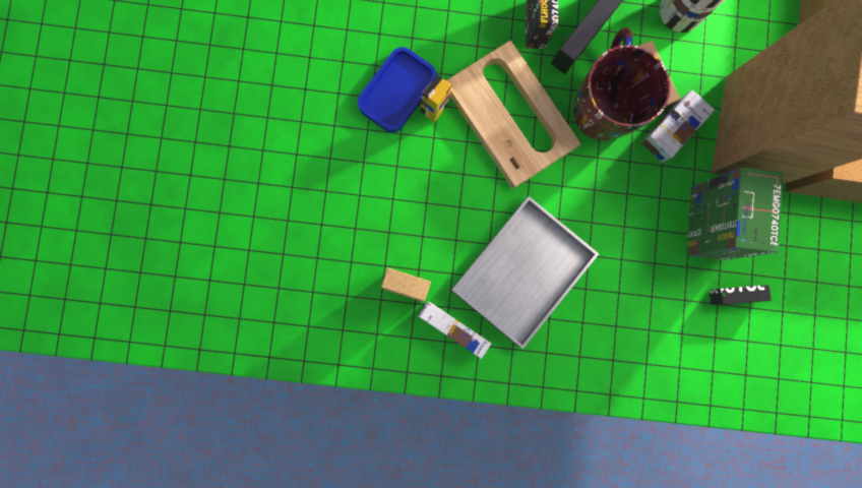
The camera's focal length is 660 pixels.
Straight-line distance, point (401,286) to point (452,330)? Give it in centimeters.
9

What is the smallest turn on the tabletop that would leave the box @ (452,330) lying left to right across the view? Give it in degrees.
34

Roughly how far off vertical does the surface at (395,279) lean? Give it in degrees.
90

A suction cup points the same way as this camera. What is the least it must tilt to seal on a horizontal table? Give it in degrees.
6

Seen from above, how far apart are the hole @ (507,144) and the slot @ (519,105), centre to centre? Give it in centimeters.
5

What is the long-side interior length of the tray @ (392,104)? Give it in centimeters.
8

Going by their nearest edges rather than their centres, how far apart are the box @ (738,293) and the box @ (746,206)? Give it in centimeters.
3

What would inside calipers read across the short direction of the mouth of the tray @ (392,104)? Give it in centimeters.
5

